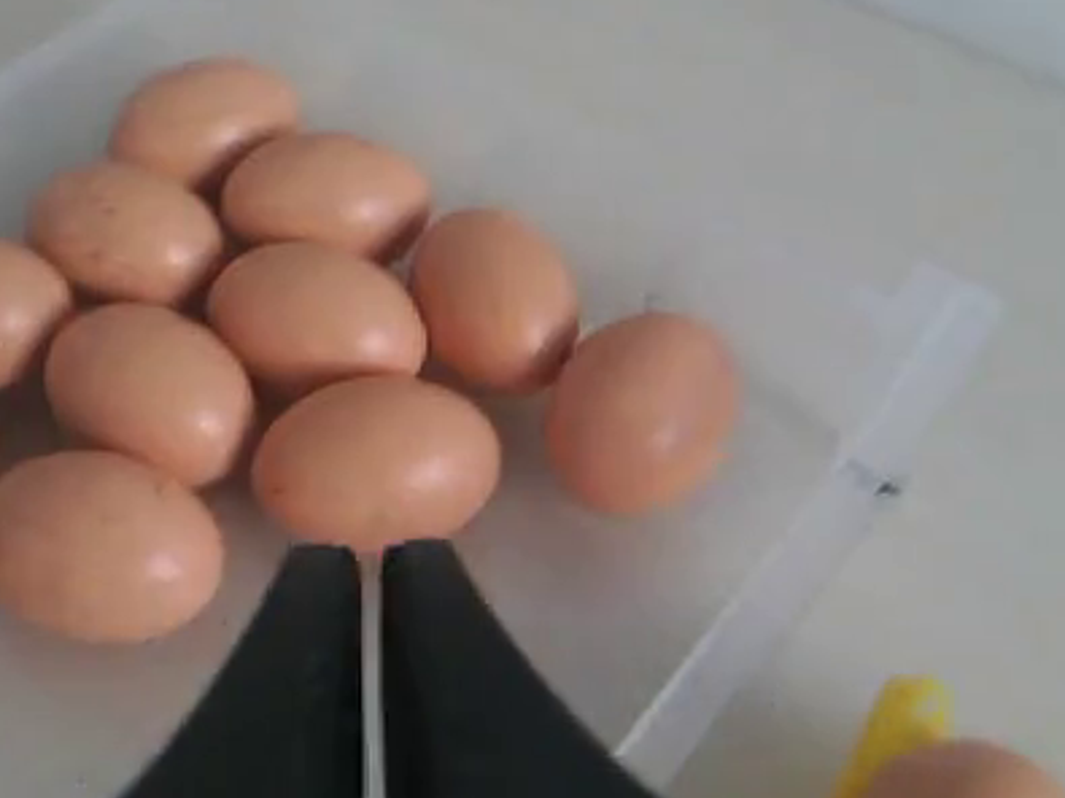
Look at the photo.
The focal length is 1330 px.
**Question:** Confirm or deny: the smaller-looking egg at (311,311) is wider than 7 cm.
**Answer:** Nope

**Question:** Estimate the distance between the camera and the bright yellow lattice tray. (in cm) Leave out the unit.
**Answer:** 8.5

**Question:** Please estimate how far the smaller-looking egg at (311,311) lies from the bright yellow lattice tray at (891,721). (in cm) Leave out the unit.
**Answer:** 25.0

